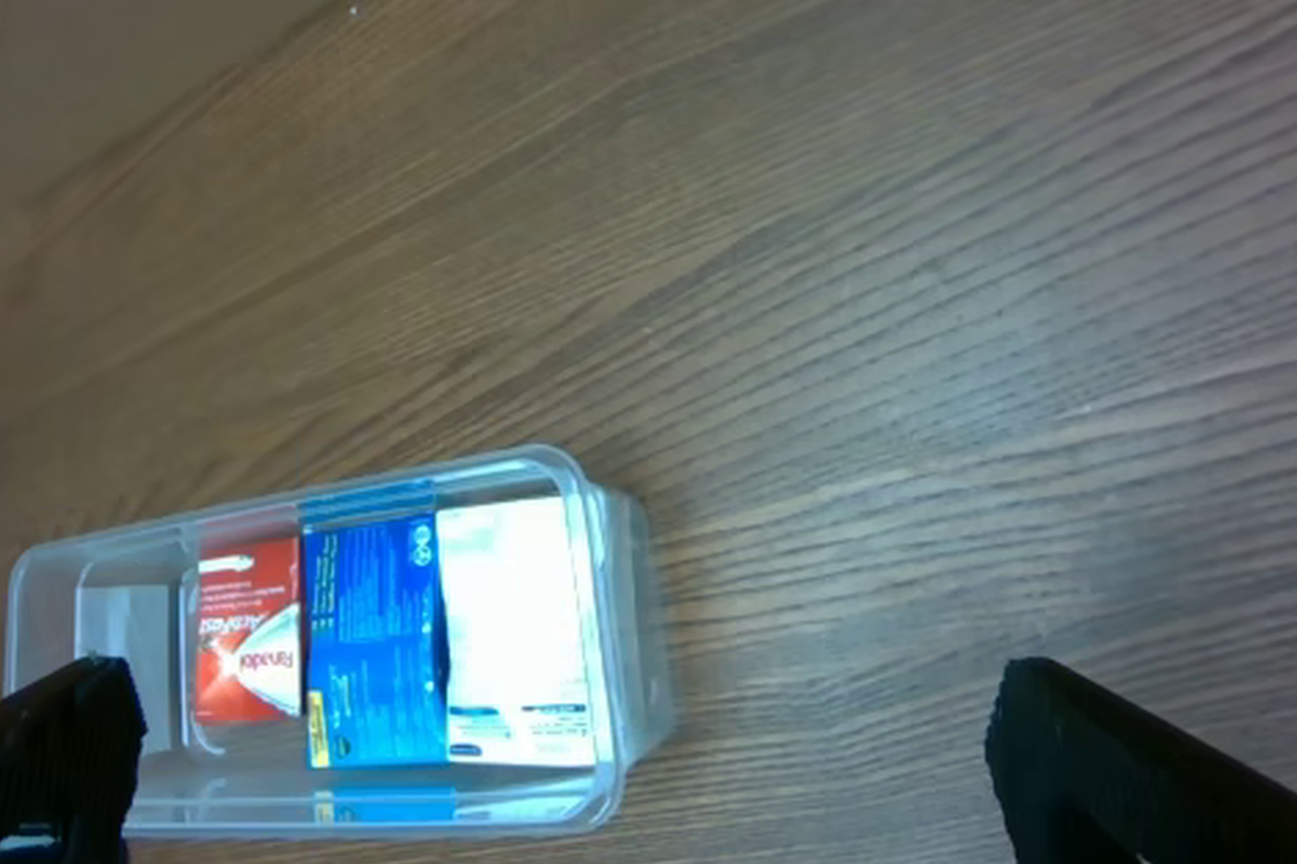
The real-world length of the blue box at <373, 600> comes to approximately 0.11 m.
